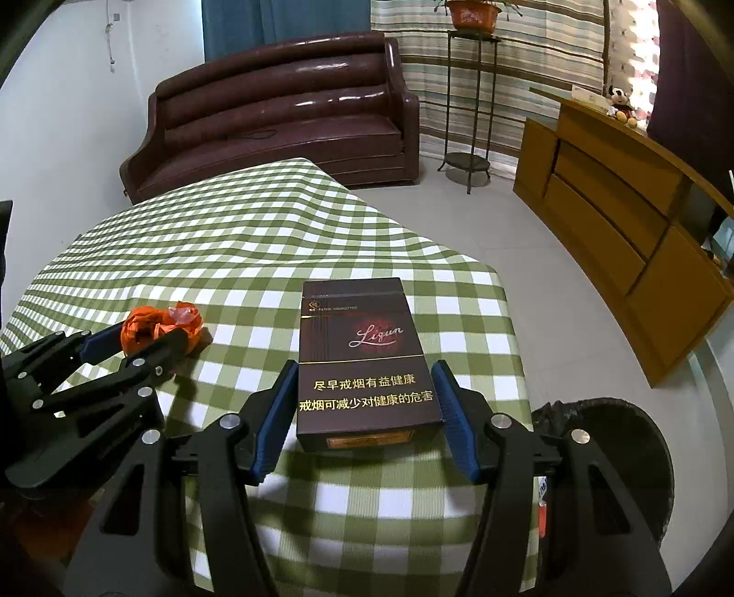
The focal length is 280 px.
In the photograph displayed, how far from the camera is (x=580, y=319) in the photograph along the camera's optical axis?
0.840 m

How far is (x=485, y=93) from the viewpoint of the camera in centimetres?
126.4

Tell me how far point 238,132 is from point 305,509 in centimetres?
203.4

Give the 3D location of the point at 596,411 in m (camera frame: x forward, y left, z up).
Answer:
(0.183, -0.213, -0.107)

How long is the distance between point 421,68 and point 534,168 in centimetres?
104.5

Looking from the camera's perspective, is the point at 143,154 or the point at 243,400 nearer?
the point at 243,400

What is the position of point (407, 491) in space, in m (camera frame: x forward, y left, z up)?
(0.102, -0.017, -0.085)

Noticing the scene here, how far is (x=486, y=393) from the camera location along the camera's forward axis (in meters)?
0.130

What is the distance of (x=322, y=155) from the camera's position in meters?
1.367

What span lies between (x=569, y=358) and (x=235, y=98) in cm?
232.4

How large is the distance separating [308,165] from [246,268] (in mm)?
267

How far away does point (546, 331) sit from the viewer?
2.722 ft

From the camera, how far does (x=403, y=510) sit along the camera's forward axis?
0.096 metres

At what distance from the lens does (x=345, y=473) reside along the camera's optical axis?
111mm

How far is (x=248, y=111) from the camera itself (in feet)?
4.826

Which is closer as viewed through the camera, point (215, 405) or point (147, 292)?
point (215, 405)

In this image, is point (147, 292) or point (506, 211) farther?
point (506, 211)

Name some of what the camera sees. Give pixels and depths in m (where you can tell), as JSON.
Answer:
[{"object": "black bin", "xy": [615, 441]}, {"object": "dark maroon cigarette box", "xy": [363, 363], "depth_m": 0.112}]
